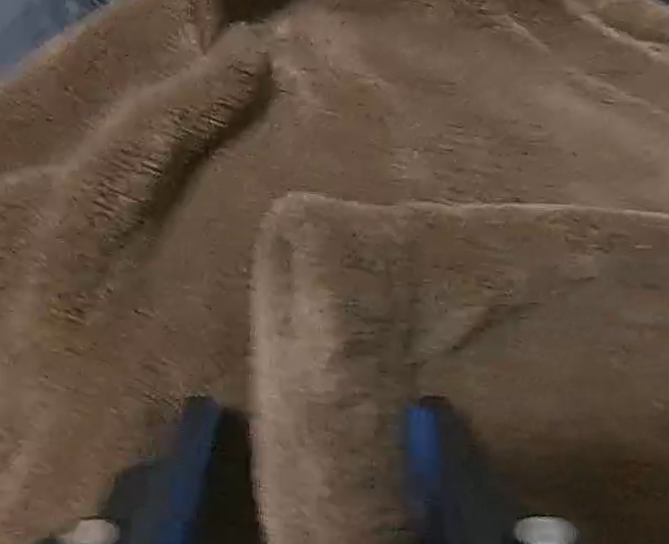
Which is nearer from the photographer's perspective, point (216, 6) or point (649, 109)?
point (216, 6)

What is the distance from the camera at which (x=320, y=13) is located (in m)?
0.184

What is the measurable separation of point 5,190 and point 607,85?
18.5 centimetres

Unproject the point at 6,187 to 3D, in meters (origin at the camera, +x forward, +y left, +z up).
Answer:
(0.121, 0.070, 0.018)

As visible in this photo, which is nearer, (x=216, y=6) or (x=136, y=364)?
(x=136, y=364)

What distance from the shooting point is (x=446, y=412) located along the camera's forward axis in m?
0.106

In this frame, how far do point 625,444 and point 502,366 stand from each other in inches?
1.40

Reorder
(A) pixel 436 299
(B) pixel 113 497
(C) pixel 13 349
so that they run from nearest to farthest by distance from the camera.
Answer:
(B) pixel 113 497, (C) pixel 13 349, (A) pixel 436 299

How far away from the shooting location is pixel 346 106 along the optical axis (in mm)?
165

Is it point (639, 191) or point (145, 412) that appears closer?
point (145, 412)

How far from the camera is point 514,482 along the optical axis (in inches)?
4.71

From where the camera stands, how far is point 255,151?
0.152m

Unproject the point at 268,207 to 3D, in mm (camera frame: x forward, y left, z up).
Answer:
(143, 15, 15)

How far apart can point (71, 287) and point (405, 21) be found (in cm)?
13.1

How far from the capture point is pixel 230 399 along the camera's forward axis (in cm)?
11.8

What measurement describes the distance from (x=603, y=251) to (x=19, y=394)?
13.6cm

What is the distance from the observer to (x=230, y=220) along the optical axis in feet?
0.455

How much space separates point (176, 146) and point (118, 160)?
15mm

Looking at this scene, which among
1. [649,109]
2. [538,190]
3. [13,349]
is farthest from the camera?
[649,109]

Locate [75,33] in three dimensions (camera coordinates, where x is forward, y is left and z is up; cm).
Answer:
(15.0, 6.9, 6.4)

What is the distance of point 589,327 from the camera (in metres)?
0.141

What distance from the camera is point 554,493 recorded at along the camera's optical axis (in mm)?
120

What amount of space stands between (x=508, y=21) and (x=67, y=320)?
163mm
